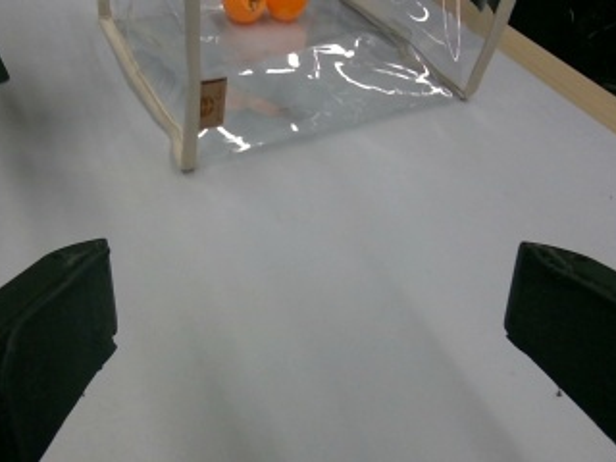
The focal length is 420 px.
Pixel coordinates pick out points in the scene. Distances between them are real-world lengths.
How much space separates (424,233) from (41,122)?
0.261 m

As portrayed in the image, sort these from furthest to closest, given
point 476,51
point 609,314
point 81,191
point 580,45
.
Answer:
point 580,45, point 476,51, point 81,191, point 609,314

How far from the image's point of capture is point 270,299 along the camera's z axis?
8.55 inches

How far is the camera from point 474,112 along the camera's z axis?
13.78 inches

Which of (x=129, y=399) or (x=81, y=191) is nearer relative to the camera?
(x=129, y=399)

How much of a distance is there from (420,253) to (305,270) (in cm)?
7.2

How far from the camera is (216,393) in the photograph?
0.184 metres

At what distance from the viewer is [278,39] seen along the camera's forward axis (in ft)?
1.224

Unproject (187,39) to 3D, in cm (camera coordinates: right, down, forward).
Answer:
(-5.7, -9.1, 19.4)

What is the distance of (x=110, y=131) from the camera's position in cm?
27.1

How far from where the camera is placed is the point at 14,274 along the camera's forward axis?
0.200m

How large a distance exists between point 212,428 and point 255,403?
21 mm

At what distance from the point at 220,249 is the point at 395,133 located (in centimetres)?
16.5

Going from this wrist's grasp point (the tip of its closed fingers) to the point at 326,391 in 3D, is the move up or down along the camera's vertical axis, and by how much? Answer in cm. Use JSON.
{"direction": "down", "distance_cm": 6.6}

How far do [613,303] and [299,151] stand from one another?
0.234 meters

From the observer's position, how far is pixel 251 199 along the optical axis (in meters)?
0.256

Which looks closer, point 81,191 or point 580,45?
point 81,191

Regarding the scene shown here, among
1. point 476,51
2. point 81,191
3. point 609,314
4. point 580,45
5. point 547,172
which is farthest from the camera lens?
point 580,45

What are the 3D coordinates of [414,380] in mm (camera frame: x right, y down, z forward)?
(51, 72, 205)

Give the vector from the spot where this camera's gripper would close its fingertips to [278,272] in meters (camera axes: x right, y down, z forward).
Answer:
(-0.016, 0.014, 0.115)

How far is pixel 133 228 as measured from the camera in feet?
0.751

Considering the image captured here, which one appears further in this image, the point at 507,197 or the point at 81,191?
the point at 507,197

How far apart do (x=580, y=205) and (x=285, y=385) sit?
0.242m

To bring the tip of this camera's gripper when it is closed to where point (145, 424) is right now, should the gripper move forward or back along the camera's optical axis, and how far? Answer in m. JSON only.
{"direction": "forward", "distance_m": 0.059}

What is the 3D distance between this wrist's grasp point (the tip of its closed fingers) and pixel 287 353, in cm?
10.3

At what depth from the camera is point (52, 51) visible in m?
0.314

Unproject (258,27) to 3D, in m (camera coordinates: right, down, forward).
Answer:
(-0.046, -0.187, 0.381)
